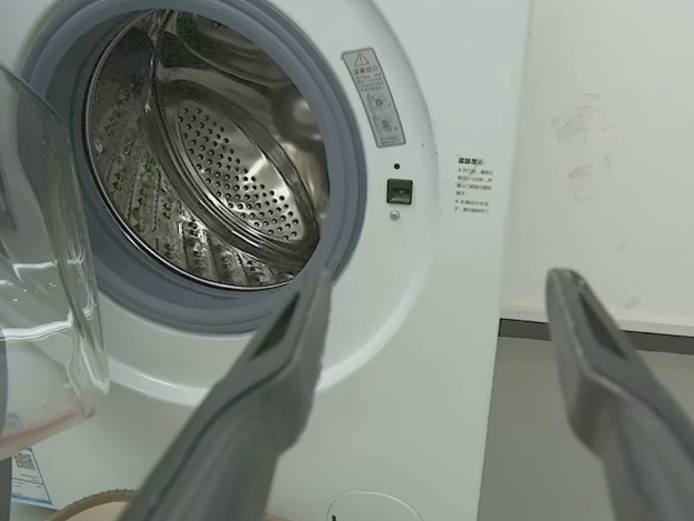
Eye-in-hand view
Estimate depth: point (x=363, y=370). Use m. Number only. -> 0.55
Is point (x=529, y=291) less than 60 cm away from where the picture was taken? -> no
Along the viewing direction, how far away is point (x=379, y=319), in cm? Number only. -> 54
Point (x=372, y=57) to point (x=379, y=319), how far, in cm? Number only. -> 24
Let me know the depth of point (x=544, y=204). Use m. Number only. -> 1.02
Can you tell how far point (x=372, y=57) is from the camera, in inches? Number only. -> 18
